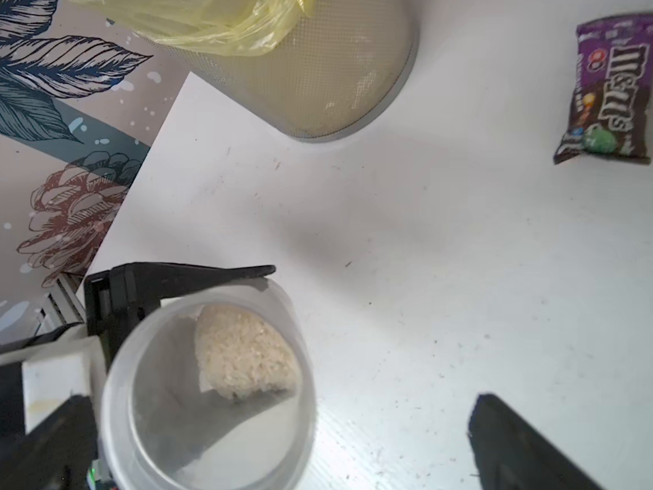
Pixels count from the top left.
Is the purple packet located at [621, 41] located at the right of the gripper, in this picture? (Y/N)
Y
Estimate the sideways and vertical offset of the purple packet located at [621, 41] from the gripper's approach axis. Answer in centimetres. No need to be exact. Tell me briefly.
Go 27 centimetres right and 5 centimetres up.
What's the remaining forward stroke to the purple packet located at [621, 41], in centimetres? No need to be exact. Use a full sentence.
The forward offset of the purple packet located at [621, 41] from the gripper's fingertips along the gripper's pointing direction is 27 centimetres.
